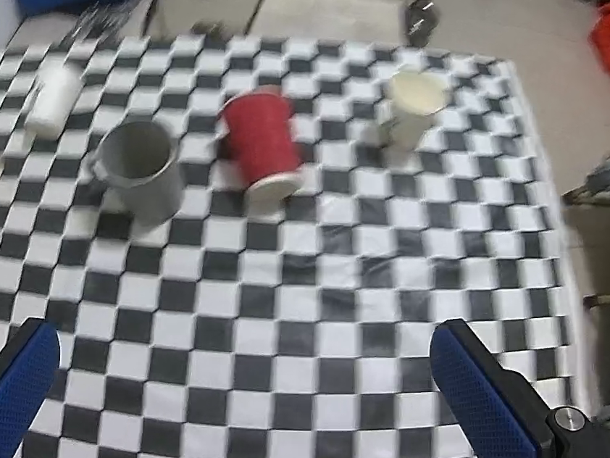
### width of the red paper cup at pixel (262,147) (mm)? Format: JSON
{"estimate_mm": 77}

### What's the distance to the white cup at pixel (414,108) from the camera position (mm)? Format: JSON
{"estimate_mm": 496}

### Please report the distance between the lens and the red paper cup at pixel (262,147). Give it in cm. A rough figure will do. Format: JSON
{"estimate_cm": 49}

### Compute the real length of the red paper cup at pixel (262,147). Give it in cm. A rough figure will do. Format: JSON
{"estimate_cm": 14}

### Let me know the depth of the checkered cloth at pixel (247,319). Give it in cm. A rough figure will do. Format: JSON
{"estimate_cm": 47}

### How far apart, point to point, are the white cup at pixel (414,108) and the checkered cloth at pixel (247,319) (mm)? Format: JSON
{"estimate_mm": 309}

